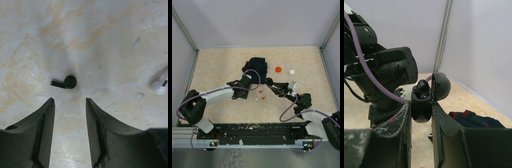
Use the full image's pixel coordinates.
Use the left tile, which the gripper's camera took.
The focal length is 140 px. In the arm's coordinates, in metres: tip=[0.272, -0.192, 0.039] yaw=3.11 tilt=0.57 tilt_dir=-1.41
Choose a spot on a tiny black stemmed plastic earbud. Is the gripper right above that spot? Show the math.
Tiny black stemmed plastic earbud: pixel (65, 83)
Going straight down, the gripper lands at: (73, 92)
Gap right in the image ≈ -0.009 m
Gap up in the image ≈ 0.015 m
Image right, in the arm's axes = (cos(yaw), sin(yaw)) = (cos(3.11), sin(3.11)) = (-1.000, 0.032)
Image up, in the arm's axes = (-sin(yaw), cos(yaw)) = (-0.032, -1.000)
Move = gap right · image right + gap up · image up = -0.009 · (-1.000, 0.032) + 0.015 · (-0.032, -1.000) = (0.009, -0.015) m
New position = tip + move = (0.272, -0.192) + (0.009, -0.015) = (0.281, -0.207) m
Length of the move = √(0.009² + (-0.015)²) = 0.017 m
Lined up (within 0.02 m)? 0.017 < 0.02, so yes
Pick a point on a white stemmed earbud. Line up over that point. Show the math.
White stemmed earbud: pixel (161, 83)
Going straight down, the gripper lands at: (73, 92)
Gap right in the image ≈ 0.098 m
Gap up in the image ≈ 0.018 m
Image right, in the arm's axes = (cos(yaw), sin(yaw)) = (cos(3.11), sin(3.11)) = (-1.000, 0.032)
Image up, in the arm's axes = (-sin(yaw), cos(yaw)) = (-0.032, -1.000)
Move = gap right · image right + gap up · image up = 0.098 · (-1.000, 0.032) + 0.018 · (-0.032, -1.000) = (-0.099, -0.015) m
New position = tip + move = (0.272, -0.192) + (-0.099, -0.015) = (0.173, -0.207) m
Length of the move = √((-0.099)² + (-0.015)²) = 0.100 m
Lined up to begin with (within 0.02 m)? 0.100 ≥ 0.02, so no
